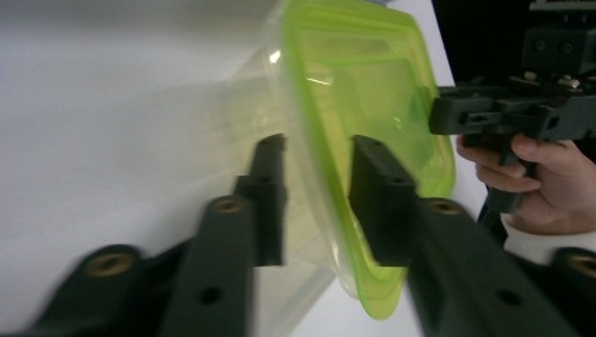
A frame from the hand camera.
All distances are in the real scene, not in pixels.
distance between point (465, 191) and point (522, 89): 0.233 m
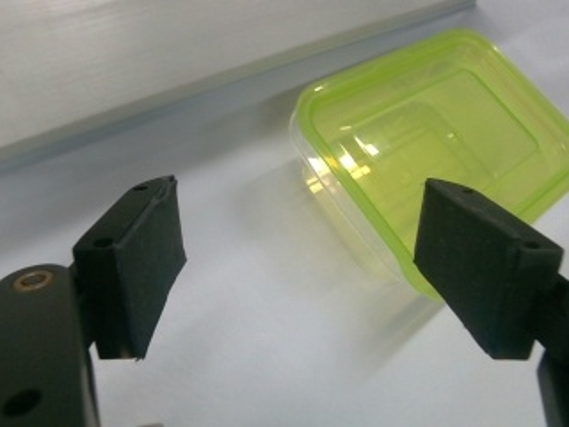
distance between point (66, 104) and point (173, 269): 0.130 m
